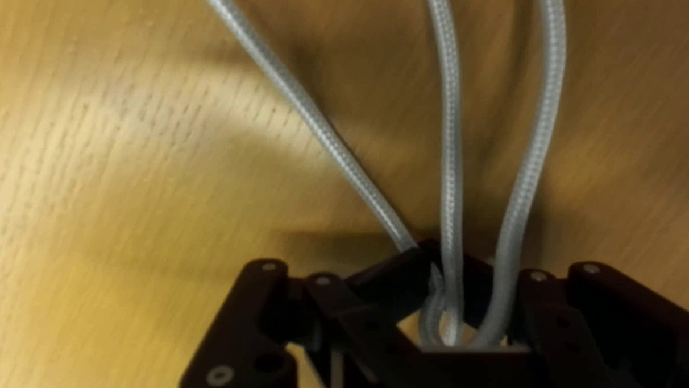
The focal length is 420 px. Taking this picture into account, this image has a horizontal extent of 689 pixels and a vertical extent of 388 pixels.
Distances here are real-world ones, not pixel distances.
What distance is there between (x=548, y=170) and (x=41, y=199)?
0.608 ft

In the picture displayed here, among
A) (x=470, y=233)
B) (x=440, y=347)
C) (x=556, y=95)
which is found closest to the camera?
(x=440, y=347)

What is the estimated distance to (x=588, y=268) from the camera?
0.127m

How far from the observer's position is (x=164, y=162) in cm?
15.0

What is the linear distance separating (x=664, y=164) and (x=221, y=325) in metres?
0.158

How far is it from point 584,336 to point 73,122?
0.167 metres

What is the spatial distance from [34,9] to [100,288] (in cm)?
10.1

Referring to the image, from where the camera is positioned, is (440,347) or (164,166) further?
(164,166)

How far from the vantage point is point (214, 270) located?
0.161 meters

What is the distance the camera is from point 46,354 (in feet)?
0.558

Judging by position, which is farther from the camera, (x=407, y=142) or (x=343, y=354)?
(x=407, y=142)

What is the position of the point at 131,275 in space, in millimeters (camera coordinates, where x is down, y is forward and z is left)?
(32, 161, 83)

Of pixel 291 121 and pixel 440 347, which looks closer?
pixel 440 347

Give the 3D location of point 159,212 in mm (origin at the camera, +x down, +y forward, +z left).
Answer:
(7, 155, 69)

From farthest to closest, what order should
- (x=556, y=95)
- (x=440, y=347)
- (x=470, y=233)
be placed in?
(x=470, y=233)
(x=556, y=95)
(x=440, y=347)

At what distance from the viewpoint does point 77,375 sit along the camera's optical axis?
0.566 feet

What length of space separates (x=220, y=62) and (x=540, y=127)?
10.9 centimetres

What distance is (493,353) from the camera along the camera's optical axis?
0.095m

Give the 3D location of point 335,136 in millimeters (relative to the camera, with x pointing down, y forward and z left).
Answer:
(-20, 145, 3)

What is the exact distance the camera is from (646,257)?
15.8 cm

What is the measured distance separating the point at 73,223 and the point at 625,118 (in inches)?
7.99

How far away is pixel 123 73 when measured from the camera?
142 millimetres

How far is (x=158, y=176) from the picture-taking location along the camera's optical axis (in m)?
0.151
